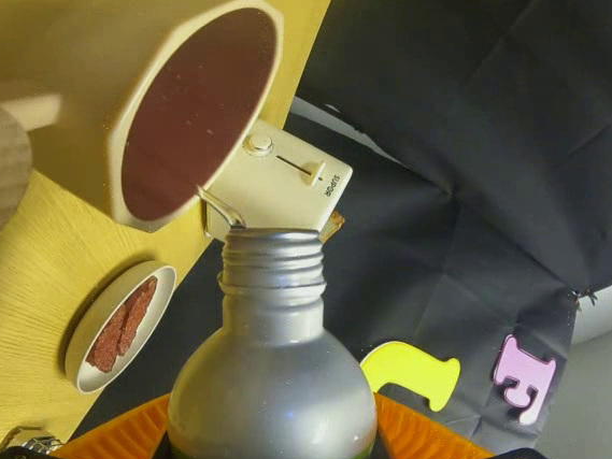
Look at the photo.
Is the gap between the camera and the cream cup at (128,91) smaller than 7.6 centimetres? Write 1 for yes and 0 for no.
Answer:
1
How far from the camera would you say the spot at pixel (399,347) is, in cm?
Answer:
Maybe 73.8 centimetres.
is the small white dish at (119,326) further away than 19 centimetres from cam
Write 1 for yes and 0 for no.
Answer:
1
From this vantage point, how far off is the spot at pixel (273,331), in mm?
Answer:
I'd say 91 millimetres.
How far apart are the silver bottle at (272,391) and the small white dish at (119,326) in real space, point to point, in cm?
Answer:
Estimated: 28.1 centimetres.
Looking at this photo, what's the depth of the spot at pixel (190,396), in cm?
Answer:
Depth: 8.6 centimetres.
